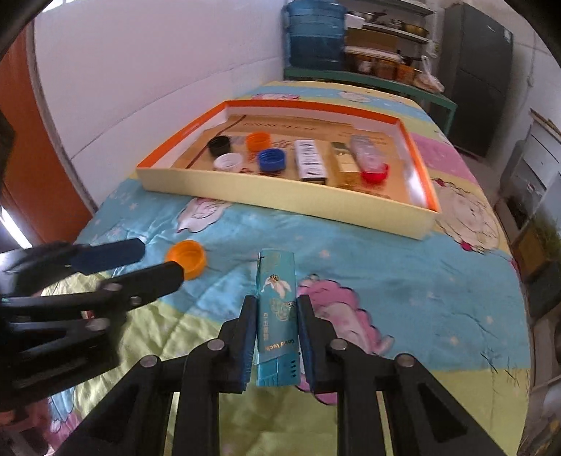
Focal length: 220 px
<question>Tell me the distance between the camera and the surface at (180, 328). No need to be exact.</question>
<answer>approximately 13 cm</answer>
<question>The surface at (369, 98) is how far from the camera? No need to be exact.</question>
<answer>approximately 49 cm</answer>
<question>How far is the surface at (131, 257) from me, looking through this camera? No need to be exact.</question>
<answer>approximately 14 cm</answer>
<question>The surface at (235, 428) — depth? No need to be exact.</question>
<answer>approximately 8 cm</answer>
<question>At what distance from the camera does the surface at (455, 176) appear? No need to be exact.</question>
<answer>approximately 24 cm</answer>
